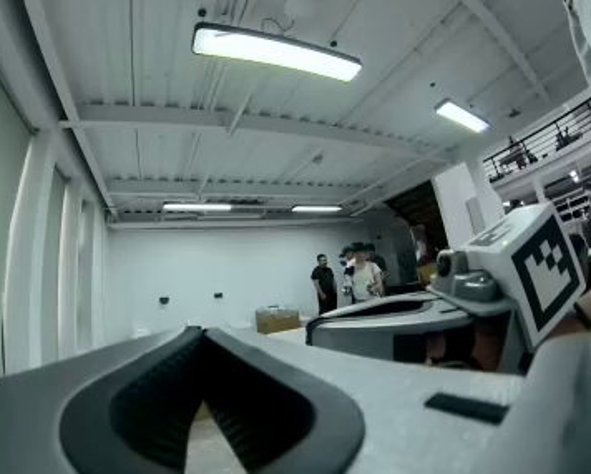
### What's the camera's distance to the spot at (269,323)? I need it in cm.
The depth is 498.5 centimeters.

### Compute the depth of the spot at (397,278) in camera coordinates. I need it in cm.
Somewhere near 566.2 centimeters.

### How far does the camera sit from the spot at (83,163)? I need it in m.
I'd estimate 2.212 meters.

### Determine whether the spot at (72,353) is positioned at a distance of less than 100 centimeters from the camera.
no

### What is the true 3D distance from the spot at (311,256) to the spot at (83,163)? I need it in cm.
Roughly 475.4 centimeters.

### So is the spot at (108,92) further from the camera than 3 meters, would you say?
no

